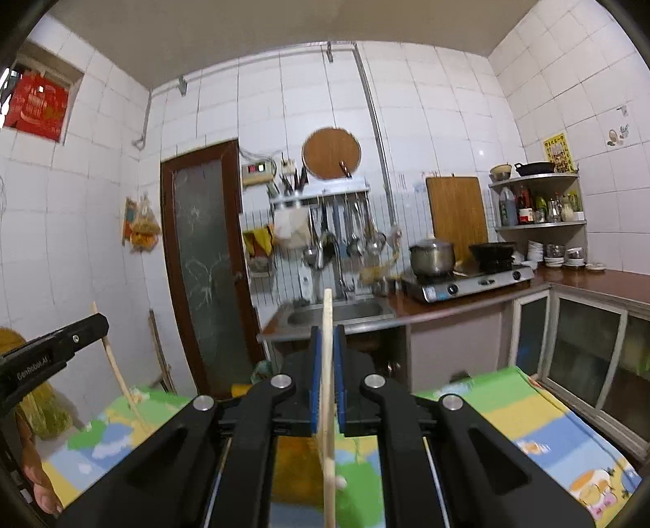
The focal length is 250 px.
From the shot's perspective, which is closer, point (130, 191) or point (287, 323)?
point (287, 323)

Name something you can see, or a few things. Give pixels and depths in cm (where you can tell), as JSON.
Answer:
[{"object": "chopstick", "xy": [328, 399]}, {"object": "blurred yellow holder", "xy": [296, 461]}, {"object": "sink", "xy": [337, 315]}, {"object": "cartoon tablecloth", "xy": [509, 411], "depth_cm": 31.4}]

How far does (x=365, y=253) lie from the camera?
4.785 ft

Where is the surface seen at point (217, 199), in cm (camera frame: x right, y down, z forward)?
(-71.1, -42.7, 153.3)

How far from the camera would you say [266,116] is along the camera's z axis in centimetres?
148.1

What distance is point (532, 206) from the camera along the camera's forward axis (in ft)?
4.188

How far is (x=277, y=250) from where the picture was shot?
4.987 feet

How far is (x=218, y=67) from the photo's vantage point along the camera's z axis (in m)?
1.444

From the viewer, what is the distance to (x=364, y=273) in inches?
58.27

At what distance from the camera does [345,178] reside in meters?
1.487

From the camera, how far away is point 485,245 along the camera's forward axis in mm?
1212

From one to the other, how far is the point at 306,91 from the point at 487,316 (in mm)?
1783

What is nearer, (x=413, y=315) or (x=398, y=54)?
(x=413, y=315)

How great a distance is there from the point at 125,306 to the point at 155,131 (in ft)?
4.468

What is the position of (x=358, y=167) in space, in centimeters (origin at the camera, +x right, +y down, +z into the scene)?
(21.4, -60.7, 150.4)

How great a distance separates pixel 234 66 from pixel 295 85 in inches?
22.76

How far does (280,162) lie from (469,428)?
5.316ft

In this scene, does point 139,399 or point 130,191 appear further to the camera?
point 130,191
